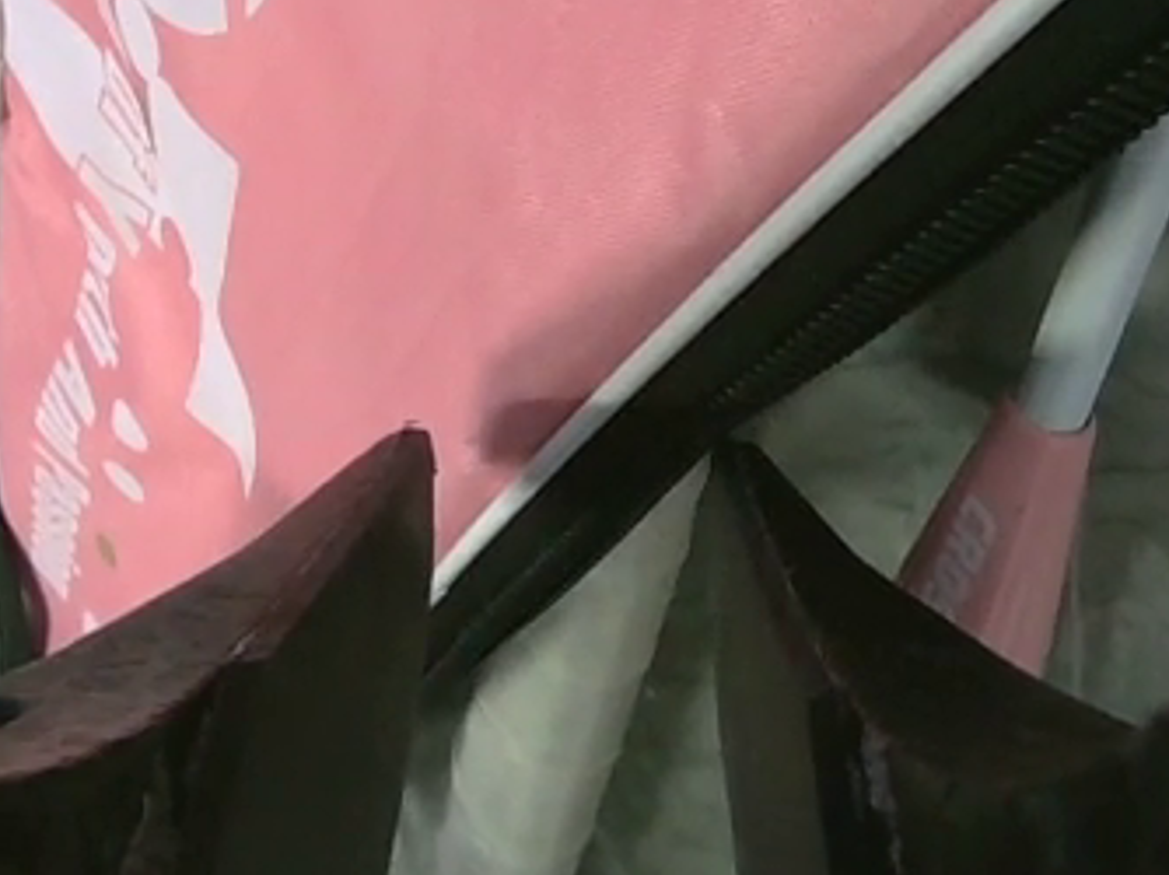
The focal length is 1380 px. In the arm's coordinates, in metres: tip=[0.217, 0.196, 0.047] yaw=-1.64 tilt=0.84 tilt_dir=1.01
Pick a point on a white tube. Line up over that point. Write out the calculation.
White tube: at (547, 719)
Going straight down, the gripper lands at: (587, 454)
Gap right in the image ≈ -0.021 m
Gap up in the image ≈ -0.064 m
Image right, in the arm's axes = (cos(yaw), sin(yaw)) = (cos(-1.64), sin(-1.64)) = (-0.069, -0.998)
Image up, in the arm's axes = (-sin(yaw), cos(yaw)) = (0.998, -0.069)
Move = gap right × image right + gap up × image up = -0.021 × (-0.069, -0.998) + (-0.064) × (0.998, -0.069) = (-0.062, 0.025) m
Target = tip + move = (0.217, 0.196) + (-0.062, 0.025) = (0.155, 0.221) m
Distance to move = √((-0.062)² + 0.025²) = 0.067 m
Lined up to begin with (within 0.02 m)? 0.067 ≥ 0.02, so no
